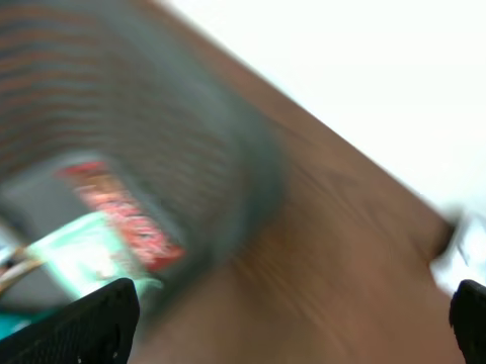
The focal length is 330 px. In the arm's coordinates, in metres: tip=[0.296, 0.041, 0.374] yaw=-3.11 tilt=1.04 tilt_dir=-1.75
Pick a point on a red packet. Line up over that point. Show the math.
Red packet: pixel (119, 206)
Where the gripper would land: (187, 361)
Offset right in the picture ≈ -0.122 m
Offset up in the picture ≈ 0.180 m
Picture right, in the arm's axes = (cos(yaw), sin(yaw)) = (cos(-3.11), sin(-3.11)) = (-1.000, -0.032)
Picture up, in the arm's axes = (-sin(yaw), cos(yaw)) = (0.032, -1.000)
Move = offset right × picture right + offset up × picture up = -0.122 × (-1.000, -0.032) + 0.180 × (0.032, -1.000) = (0.128, -0.176) m
New position = tip + move = (0.296, 0.041) + (0.128, -0.176) = (0.424, -0.135) m
Distance to move = √(0.128² + (-0.176)²) = 0.218 m
Lined up to begin with (within 0.02 m)? 0.218 ≥ 0.02, so no
